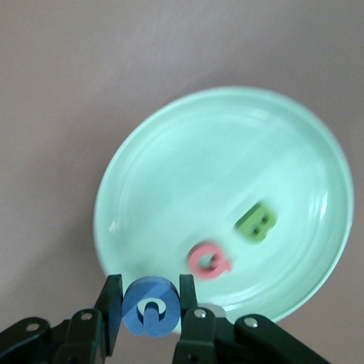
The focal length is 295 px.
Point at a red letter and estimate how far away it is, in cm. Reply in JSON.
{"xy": [209, 261], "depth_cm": 25.0}
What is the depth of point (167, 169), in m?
0.231
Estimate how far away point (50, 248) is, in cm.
24.3
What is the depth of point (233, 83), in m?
0.222
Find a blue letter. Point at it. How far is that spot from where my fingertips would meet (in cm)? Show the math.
Where the fingertips would meet: at (150, 290), depth ≈ 16.4 cm
Blue letter: at (150, 305), depth ≈ 14.0 cm
Ahead = object depth − fingertip depth = 14.0 − 16.4 = -2.4 cm
Right of the fingertips ≈ 0.2 cm
Down from the fingertips ≈ -0.2 cm
Total distance = √(ahead² + right² + down²) = √((-2.4)² + 0.2² + (-0.2)²) = 2.4 cm
